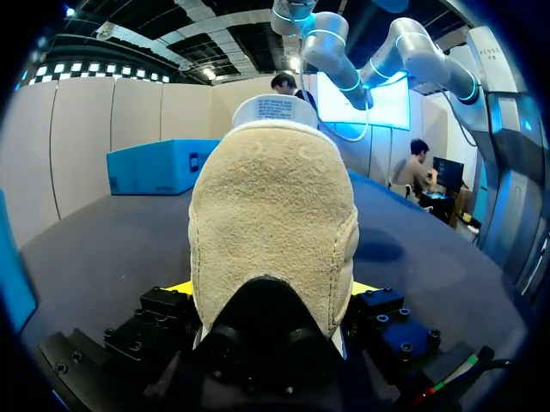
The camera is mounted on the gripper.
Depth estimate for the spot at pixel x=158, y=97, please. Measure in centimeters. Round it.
177 centimeters
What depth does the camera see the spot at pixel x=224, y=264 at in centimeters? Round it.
7 centimeters
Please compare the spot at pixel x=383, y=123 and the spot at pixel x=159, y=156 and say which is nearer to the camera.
the spot at pixel x=159, y=156
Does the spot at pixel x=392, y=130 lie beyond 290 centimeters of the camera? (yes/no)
no
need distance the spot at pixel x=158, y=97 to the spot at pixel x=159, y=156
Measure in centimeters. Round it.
238 centimeters
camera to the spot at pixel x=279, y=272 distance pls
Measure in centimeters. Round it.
7 centimeters
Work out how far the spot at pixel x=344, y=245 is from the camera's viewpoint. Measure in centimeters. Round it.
7 centimeters
